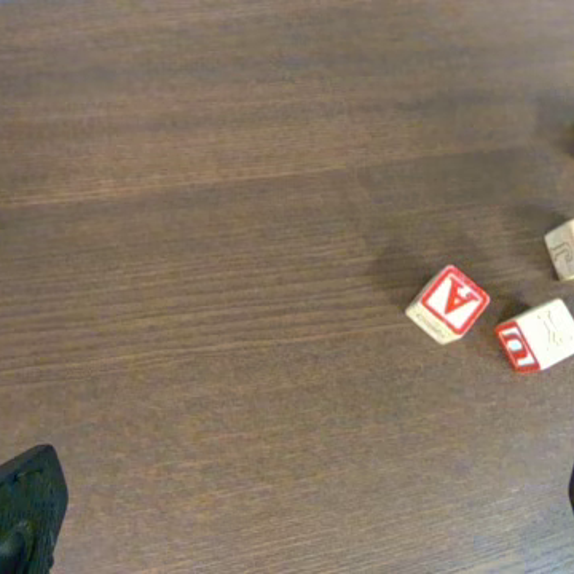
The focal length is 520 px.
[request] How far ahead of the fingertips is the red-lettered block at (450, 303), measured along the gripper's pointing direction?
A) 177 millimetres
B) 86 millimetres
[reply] A)
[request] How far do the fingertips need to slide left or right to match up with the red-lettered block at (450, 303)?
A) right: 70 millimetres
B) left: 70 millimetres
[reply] A)
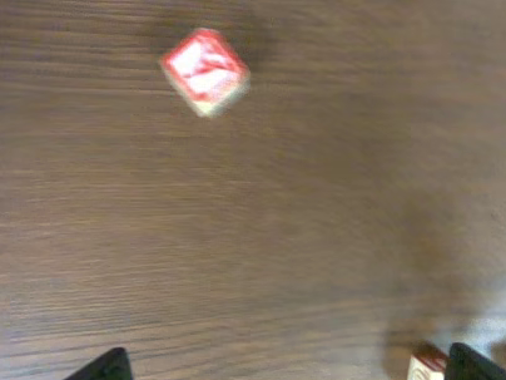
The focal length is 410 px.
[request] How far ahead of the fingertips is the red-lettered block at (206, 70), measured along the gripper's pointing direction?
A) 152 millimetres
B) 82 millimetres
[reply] A)
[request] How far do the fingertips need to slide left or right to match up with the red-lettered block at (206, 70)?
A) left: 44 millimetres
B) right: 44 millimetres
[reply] A)
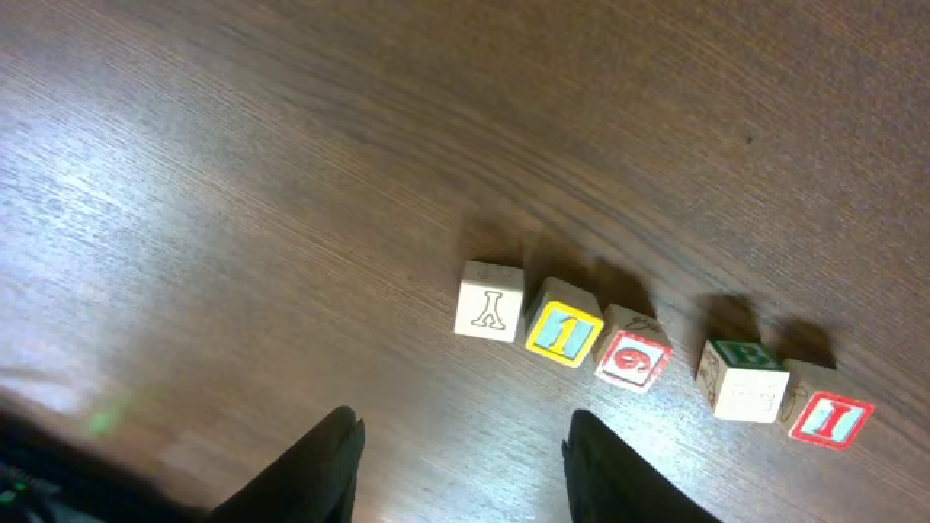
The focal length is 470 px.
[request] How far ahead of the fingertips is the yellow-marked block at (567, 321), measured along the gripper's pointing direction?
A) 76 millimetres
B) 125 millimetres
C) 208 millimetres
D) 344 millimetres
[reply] B)
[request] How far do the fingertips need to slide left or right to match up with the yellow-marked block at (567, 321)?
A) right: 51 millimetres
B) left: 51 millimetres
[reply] A)
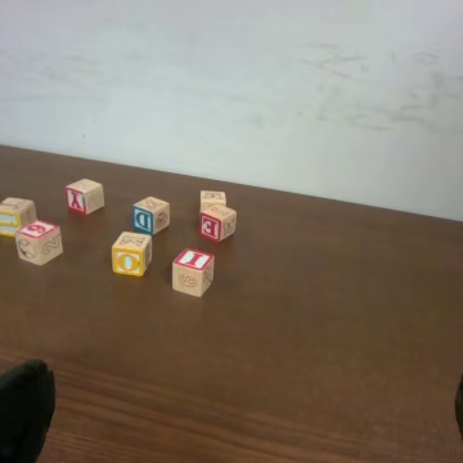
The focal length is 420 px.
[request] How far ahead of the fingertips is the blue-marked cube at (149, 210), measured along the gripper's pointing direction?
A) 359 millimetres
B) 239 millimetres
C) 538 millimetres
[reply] A)
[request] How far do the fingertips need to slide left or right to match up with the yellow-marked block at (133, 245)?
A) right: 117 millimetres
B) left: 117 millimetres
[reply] B)
